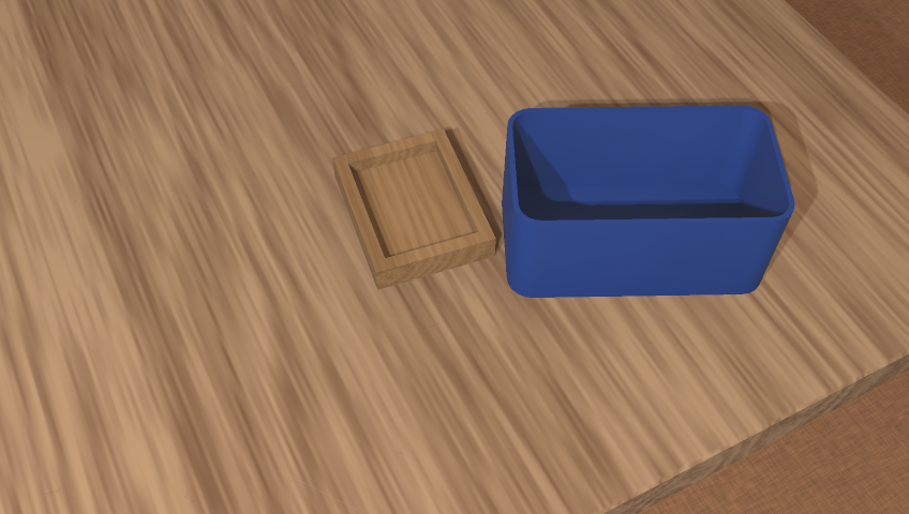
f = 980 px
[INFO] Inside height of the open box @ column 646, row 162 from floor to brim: 5.4 cm
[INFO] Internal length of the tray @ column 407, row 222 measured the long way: 6.2 cm
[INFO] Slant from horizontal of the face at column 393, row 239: 0°
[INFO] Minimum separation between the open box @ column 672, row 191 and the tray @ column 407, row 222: 0.5 cm
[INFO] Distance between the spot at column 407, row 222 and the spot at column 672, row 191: 13.6 cm
